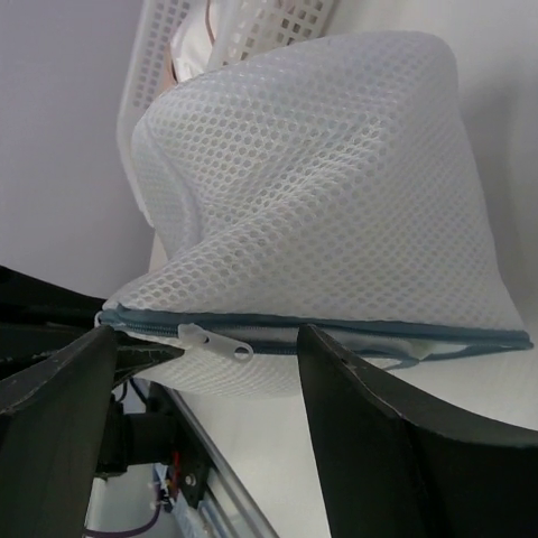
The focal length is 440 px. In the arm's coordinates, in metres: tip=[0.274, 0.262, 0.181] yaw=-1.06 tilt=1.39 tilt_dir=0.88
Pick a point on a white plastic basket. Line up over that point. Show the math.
White plastic basket: pixel (258, 27)
Going straight down, the gripper lands at: (283, 338)
Offset right in the image ≈ -0.087 m
Offset up in the image ≈ 0.250 m
Image right, in the arm's axes = (cos(yaw), sin(yaw)) = (cos(-1.06), sin(-1.06)) = (0.489, -0.872)
Image up, in the arm's axes = (-sin(yaw), cos(yaw)) = (0.872, 0.489)
Move = offset right × image right + offset up × image up = -0.087 × (0.489, -0.872) + 0.250 × (0.872, 0.489) = (0.175, 0.198) m
New position = tip + move = (0.274, 0.262) + (0.175, 0.198) = (0.449, 0.460) m
Distance to move = √(0.175² + 0.198²) = 0.264 m
Already lined up (within 0.02 m)? 0.264 ≥ 0.02, so no
